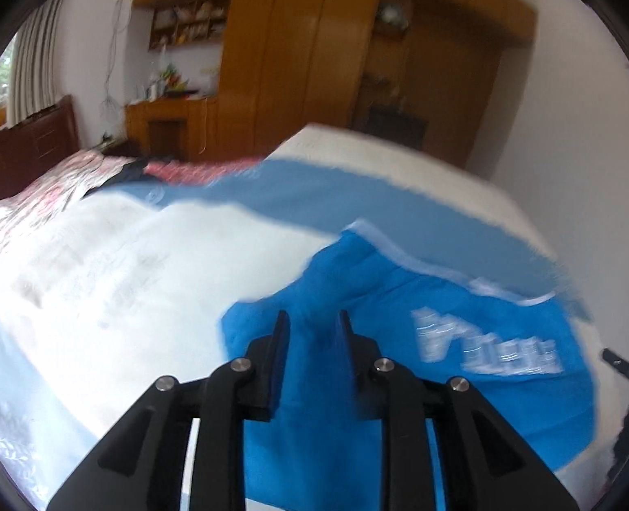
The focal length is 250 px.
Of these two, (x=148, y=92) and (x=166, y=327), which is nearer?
(x=166, y=327)

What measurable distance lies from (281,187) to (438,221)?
31.7cm

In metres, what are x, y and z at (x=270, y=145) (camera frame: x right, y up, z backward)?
(-0.363, 0.903, -1.901)

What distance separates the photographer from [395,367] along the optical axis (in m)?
0.076

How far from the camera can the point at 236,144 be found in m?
1.915

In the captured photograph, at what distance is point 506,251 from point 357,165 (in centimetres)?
42.7

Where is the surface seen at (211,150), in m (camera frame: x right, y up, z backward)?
(-0.926, 0.942, -1.972)

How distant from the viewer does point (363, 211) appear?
1.391ft

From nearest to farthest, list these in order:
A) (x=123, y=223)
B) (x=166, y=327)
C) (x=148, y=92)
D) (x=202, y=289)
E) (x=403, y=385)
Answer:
(x=403, y=385), (x=166, y=327), (x=202, y=289), (x=123, y=223), (x=148, y=92)

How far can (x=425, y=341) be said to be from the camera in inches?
7.97

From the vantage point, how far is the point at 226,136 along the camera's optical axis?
6.139ft

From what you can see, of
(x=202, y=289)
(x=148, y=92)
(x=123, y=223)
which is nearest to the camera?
(x=202, y=289)

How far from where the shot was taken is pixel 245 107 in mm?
1704

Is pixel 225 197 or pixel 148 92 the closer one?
pixel 225 197

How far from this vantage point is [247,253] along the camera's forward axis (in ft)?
0.959

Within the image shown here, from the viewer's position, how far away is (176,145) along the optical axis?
1982 mm

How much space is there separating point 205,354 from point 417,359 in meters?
0.184

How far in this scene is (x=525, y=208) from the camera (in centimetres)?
125.4

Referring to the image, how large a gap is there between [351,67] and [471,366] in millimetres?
1914

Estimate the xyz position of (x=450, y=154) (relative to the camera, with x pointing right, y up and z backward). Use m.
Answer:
(1.449, 1.080, -2.218)

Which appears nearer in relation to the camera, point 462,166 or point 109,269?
point 109,269

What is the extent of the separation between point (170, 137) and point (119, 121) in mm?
667

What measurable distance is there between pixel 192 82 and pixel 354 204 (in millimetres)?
2810
